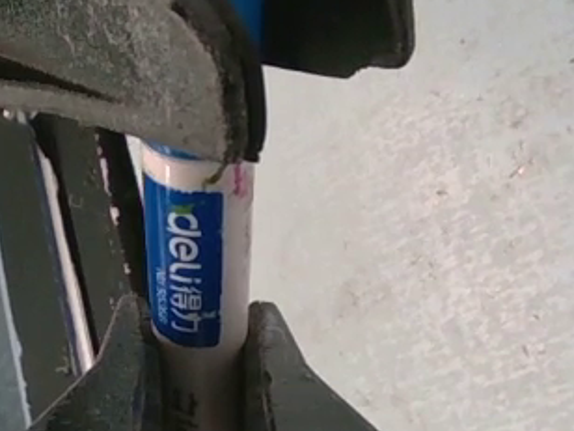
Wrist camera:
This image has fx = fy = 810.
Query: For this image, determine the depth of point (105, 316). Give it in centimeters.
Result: About 42.0cm.
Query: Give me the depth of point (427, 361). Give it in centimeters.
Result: About 29.2cm.
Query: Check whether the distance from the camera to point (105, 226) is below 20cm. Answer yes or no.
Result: No.
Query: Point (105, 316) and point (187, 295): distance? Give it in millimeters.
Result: About 321mm.
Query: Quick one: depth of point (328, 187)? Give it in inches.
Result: About 12.8in.
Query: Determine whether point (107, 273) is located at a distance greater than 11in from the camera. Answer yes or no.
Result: Yes.
